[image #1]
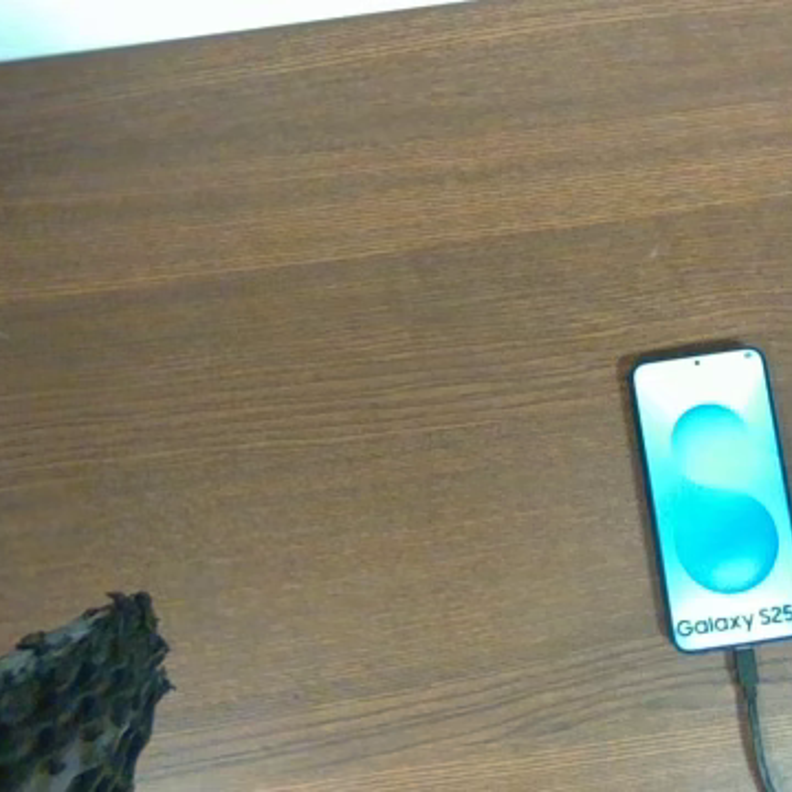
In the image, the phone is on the right.
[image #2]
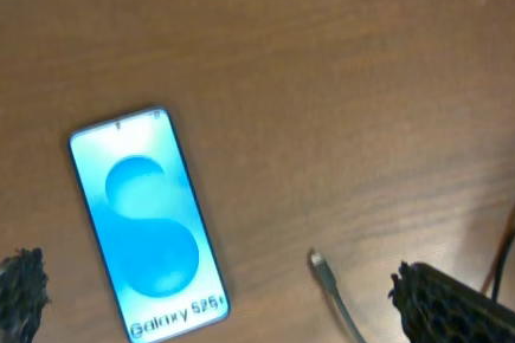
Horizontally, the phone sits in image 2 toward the left.
